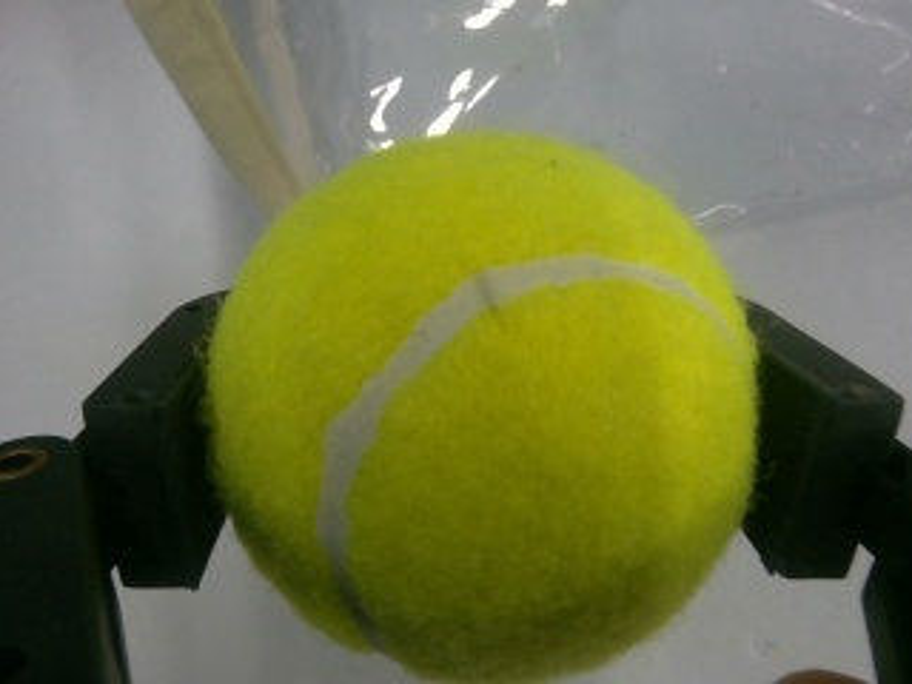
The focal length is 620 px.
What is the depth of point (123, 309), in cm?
20.3
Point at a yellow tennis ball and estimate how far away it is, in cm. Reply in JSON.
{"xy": [483, 349], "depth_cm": 5.9}
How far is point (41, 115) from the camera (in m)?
0.225
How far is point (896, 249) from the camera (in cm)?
17.5
